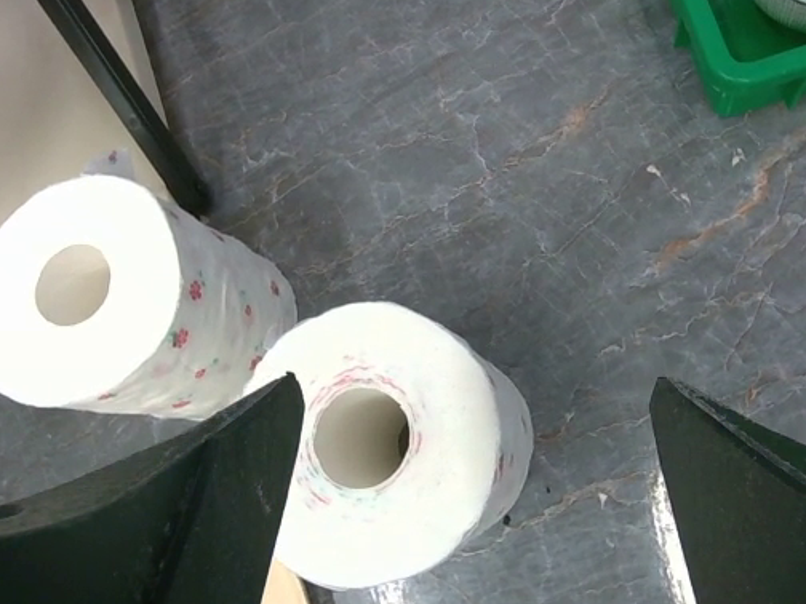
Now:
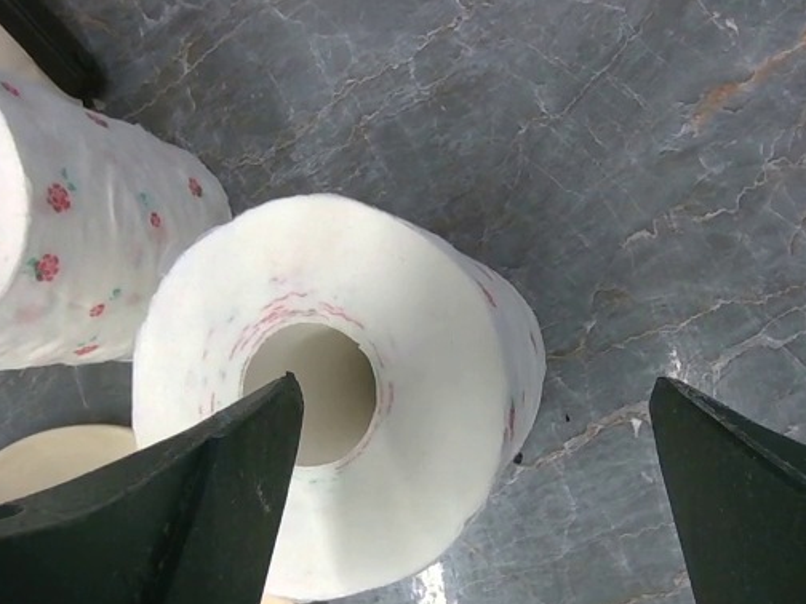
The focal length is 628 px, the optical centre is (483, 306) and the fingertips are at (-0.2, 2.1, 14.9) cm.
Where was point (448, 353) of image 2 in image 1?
[461, 414]
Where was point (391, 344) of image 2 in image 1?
[422, 406]
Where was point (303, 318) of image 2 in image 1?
[363, 384]
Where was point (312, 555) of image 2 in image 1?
[352, 553]
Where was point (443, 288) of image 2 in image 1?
[462, 371]
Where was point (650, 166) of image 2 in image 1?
[621, 297]
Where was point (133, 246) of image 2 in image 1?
[232, 328]
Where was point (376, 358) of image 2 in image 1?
[411, 415]
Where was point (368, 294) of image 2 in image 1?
[410, 371]
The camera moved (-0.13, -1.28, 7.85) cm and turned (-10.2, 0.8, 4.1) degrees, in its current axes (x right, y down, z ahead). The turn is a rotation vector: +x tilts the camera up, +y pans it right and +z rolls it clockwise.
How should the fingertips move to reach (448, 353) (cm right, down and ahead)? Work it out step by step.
Match in image 1: (461, 414)
Lens distortion: small
Corrected for the turn = (461, 414) rotated by (10.2, -0.8, -4.1) degrees = (456, 303)
Disparity in y = 303 - 353 = -50 px
Pixels from centre = 303 - 306 = -3 px
Depth = (focal length * move down - pixels from centre * move ahead) / disparity = (628 * (-1.28) - (-3) * 7.85) / (-50) = (-803.84 - (-23.55)) / (-50) = -780.29 / (-50) = 15.6 cm
Right of the camera = (x - centre x) * depth / focal length = (448 - 483) * 15.6 / 628 = -0.9 cm
Down from the camera = (y - centre y) * depth / focal length = (353 - 306) * 15.6 / 628 = 1.2 cm
From the fingertips = (right, down, depth) - fingertips = (-0.9, 1.2, 15.6) - (-0.2, 2.1, 14.9) = (-0.7, -0.9, 0.7) cm
Between the fingers? maybe
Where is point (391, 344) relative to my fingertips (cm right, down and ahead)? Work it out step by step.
Match in image 1: (422, 406)
Lens distortion: small
Corrected for the turn = (422, 406) rotated by (10.2, -0.8, -4.1) degrees = (417, 298)
Disparity in y = 298 - 344 = -46 px
Pixels from centre = 298 - 306 = -8 px
Depth = (focal length * move down - pixels from centre * move ahead) / disparity = (628 * (-1.28) - (-8) * 7.85) / (-46) = (-803.84 - (-62.8)) / (-46) = -741.04 / (-46) = 16.1 cm
Right of the camera = (x - centre x) * depth / focal length = (391 - 483) * 16.1 / 628 = -2.4 cm
Down from the camera = (y - centre y) * depth / focal length = (344 - 306) * 16.1 / 628 = 1.0 cm
From the fingertips = (right, down, depth) - fingertips = (-2.4, 1.0, 16.1) - (-0.2, 2.1, 14.9) = (-2.2, -1.1, 1.2) cm
Between the fingers? no
